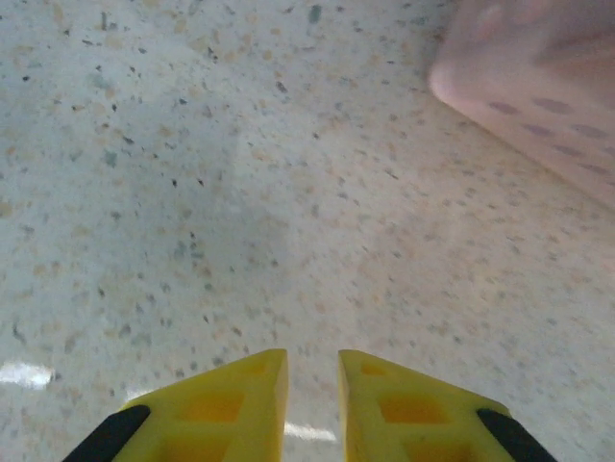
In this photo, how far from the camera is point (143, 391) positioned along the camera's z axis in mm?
115

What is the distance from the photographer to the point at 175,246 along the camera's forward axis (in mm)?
109

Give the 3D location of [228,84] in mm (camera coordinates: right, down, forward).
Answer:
(-22, -40, 103)

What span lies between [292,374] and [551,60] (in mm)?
115

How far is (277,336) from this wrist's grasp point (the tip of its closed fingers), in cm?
3.4

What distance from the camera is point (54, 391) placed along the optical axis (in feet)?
0.351

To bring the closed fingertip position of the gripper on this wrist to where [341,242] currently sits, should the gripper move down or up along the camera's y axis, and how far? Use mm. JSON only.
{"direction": "up", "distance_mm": 30}

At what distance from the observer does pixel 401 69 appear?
0.118 m

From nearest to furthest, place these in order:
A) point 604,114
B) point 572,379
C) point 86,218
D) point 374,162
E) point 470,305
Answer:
point 604,114, point 86,218, point 374,162, point 470,305, point 572,379

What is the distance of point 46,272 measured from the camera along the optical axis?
0.327 feet

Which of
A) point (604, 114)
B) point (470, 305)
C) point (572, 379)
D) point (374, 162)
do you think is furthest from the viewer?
point (572, 379)

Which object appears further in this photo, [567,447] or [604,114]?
[567,447]

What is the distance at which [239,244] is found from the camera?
0.114 meters

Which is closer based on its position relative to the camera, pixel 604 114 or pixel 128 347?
pixel 604 114

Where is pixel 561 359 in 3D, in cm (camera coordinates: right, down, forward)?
(11.9, 6.0, 17.4)

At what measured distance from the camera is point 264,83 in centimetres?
10.6

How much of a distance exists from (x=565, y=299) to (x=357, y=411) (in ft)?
0.484

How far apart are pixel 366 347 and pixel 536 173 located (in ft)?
0.309

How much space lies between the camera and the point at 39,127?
0.092 m

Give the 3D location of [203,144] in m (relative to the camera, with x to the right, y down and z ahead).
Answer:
(-0.029, -0.024, 0.105)

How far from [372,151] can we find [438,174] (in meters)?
0.027

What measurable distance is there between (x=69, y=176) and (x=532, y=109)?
0.394 feet

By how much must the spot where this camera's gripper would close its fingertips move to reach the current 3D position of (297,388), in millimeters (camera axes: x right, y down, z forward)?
(-5, 22, 39)

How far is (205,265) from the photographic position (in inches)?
4.43

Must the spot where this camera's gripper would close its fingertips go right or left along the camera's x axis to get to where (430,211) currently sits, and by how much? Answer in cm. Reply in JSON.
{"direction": "right", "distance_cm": 4.2}

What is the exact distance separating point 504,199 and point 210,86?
11.3 cm
